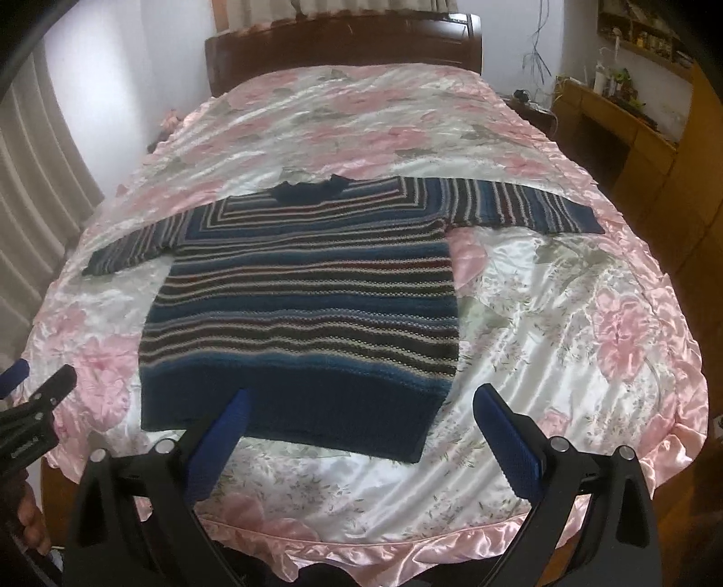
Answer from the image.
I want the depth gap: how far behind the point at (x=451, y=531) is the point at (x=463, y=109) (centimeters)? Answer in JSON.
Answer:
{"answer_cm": 62.4}
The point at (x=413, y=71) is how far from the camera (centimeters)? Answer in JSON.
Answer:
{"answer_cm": 106.1}
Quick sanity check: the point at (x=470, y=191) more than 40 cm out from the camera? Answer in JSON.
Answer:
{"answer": true}
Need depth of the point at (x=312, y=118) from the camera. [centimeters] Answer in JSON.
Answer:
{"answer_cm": 86.2}
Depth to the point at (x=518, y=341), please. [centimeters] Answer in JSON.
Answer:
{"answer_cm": 32.1}
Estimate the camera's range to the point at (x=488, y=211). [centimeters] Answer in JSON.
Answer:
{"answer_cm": 46.5}
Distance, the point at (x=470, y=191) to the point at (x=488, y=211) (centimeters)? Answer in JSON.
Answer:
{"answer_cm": 7.6}
